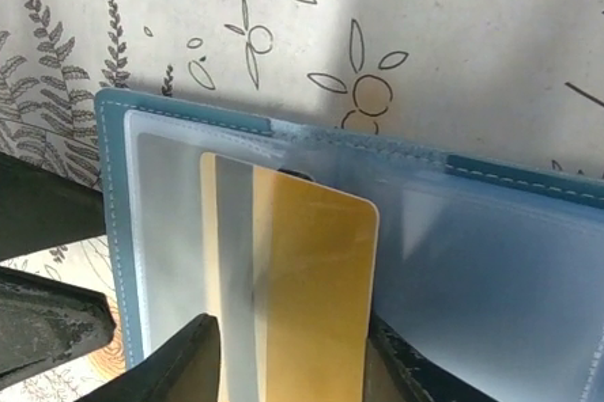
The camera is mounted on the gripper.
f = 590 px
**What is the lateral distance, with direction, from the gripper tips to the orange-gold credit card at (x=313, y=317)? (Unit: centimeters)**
0.7 centimetres right

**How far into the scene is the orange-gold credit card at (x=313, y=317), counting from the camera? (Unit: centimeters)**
around 14.7 centimetres

